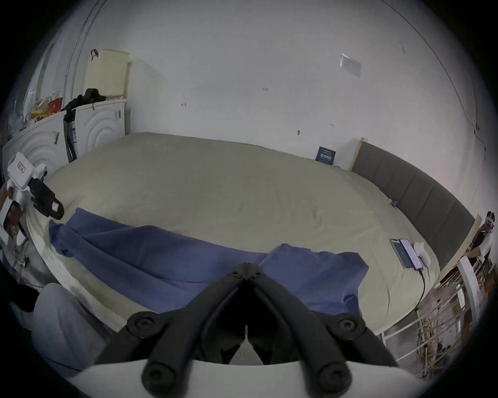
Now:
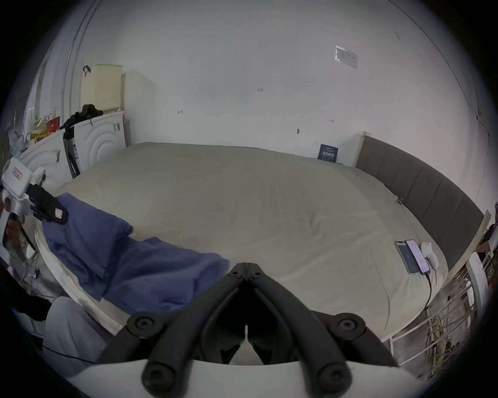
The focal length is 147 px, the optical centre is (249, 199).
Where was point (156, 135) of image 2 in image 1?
[156, 126]
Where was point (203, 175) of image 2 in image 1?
[207, 166]
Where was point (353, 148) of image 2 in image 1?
[350, 153]
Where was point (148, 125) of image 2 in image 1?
[149, 115]
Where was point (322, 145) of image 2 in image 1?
[320, 148]
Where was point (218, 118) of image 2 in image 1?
[221, 113]
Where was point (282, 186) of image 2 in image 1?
[285, 182]
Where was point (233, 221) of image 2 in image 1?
[240, 210]
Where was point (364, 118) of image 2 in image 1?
[362, 125]
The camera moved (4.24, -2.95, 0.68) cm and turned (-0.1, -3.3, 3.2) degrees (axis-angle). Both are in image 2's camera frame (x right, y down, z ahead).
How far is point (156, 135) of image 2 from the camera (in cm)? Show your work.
Same point in image 1: (156, 126)
Lens distortion: too large to triangulate
Estimated depth ≈ 110.4 cm
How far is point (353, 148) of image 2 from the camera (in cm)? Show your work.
Same point in image 1: (350, 153)
Lens distortion: too large to triangulate
Estimated depth ≈ 105.8 cm
